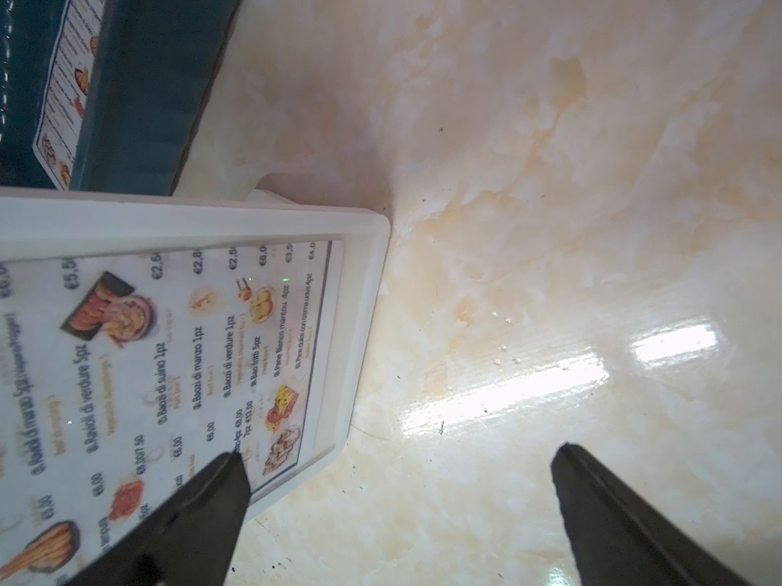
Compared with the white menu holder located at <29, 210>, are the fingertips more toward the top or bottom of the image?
bottom

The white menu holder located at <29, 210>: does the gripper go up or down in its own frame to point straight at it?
up

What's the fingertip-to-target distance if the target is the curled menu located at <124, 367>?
9.9 centimetres

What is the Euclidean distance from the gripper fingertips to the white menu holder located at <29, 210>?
11.4 centimetres

